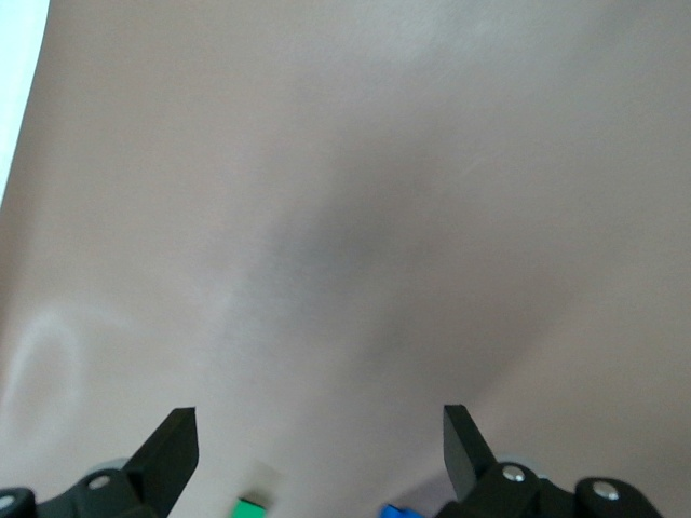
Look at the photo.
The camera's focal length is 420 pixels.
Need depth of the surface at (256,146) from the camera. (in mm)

About 323 mm

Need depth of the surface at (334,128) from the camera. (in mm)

About 312 mm

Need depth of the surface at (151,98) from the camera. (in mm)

About 315 mm

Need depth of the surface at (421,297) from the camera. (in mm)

About 363 mm

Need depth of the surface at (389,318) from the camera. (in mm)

About 375 mm

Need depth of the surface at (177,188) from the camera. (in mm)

About 344 mm

